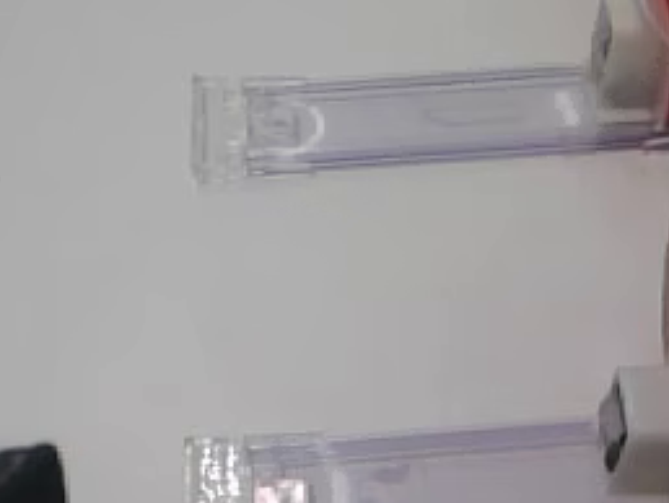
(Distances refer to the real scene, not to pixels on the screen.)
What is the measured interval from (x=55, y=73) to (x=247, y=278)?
0.105 metres

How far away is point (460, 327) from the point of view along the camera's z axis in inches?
14.10

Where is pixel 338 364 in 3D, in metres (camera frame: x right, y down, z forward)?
(0.001, 0.031, 0.354)

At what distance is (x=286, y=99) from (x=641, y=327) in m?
0.135

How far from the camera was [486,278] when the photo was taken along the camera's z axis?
0.367 metres

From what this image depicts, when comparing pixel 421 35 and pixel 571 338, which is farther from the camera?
pixel 421 35

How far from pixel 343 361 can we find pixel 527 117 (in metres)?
0.103

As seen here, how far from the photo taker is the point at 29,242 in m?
0.385

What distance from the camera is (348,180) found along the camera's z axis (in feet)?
1.279

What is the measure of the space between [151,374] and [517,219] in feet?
0.378

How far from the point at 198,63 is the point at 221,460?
0.141 meters

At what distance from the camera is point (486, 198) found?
38.3 cm

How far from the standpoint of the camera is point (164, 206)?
389 millimetres

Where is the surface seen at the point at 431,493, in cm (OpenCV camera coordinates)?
(2.5, 6.3, 33.1)

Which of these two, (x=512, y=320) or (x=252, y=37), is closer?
(x=512, y=320)

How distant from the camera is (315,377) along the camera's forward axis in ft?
1.158

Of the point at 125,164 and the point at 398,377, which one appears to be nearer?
the point at 398,377

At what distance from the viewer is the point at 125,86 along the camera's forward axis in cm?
41.6

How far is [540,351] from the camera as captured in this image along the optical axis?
35.2 centimetres

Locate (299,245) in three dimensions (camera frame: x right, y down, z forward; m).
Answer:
(-0.010, -0.002, 0.378)

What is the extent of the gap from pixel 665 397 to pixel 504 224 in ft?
0.325
